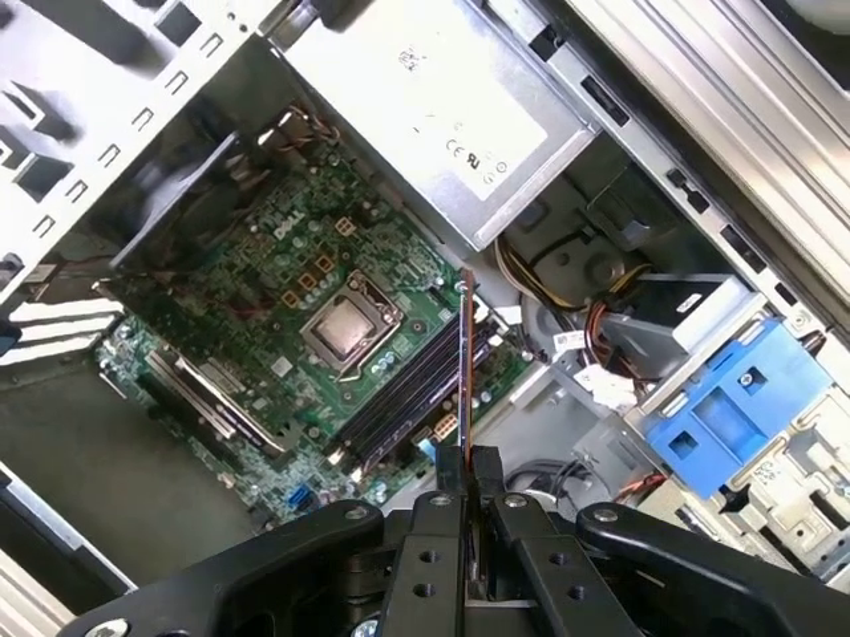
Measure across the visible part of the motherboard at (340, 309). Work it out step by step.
True size ≈ 24.0 cm
Edges: (192, 447), (421, 235)
Apparent size = √((421 - 192)² + (447 - 235)²) = 312 px
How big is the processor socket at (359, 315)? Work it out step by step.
True size ≈ 6.7 cm
Edges: (319, 356), (383, 292)
Apparent size = √((383 - 319)² + (356 - 292)²) = 91 px
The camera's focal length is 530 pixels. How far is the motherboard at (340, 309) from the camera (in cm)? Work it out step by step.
Depth = focal length × true size / apparent size = 530 × 24.0 / 312 = 40.8 cm
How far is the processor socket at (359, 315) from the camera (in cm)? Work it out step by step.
Depth = focal length × true size / apparent size = 530 × 6.7 / 91 = 39.0 cm
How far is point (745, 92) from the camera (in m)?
0.382
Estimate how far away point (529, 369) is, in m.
0.406
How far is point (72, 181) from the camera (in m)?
0.232
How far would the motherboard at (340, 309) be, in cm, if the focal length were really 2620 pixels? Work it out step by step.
Depth = focal length × true size / apparent size = 2620 × 24.0 / 312 = 201.5 cm
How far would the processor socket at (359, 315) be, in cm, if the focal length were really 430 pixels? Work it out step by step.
Depth = focal length × true size / apparent size = 430 × 6.7 / 91 = 31.7 cm
